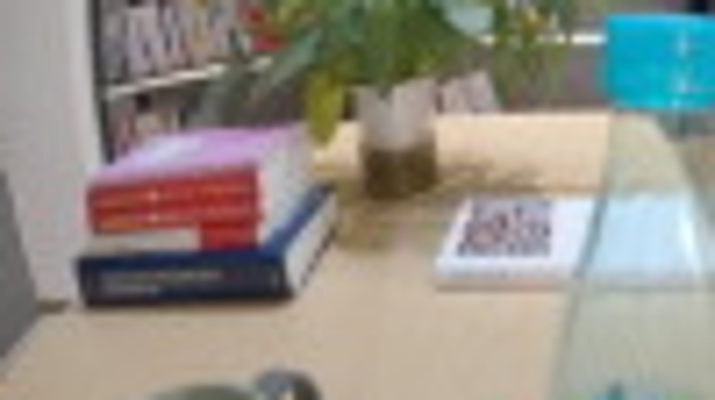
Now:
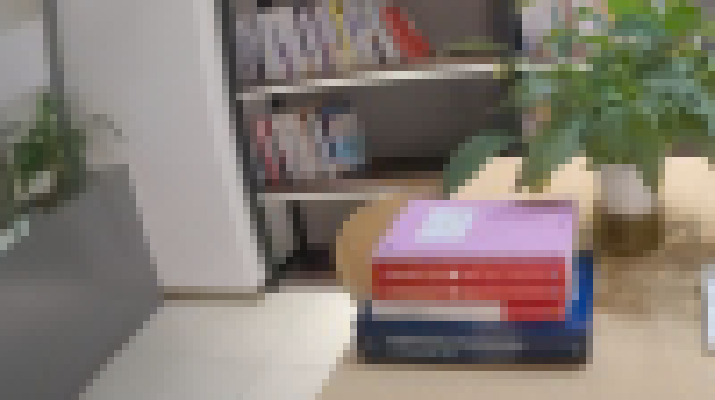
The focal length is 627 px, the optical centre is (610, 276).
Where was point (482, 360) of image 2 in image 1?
[184, 298]
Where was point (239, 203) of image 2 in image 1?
hidden
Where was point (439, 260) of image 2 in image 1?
[139, 181]
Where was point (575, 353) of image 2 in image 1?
[275, 285]
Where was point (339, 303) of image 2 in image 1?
hidden
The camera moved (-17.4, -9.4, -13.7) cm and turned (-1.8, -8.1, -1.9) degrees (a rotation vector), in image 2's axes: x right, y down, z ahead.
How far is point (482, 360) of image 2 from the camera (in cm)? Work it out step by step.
Match in image 1: (184, 298)
Lens distortion: too large to triangulate
Depth ≈ 64.7 cm
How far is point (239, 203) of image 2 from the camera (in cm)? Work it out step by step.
Match in image 1: hidden, so can't triangulate
Depth ≈ 208.8 cm
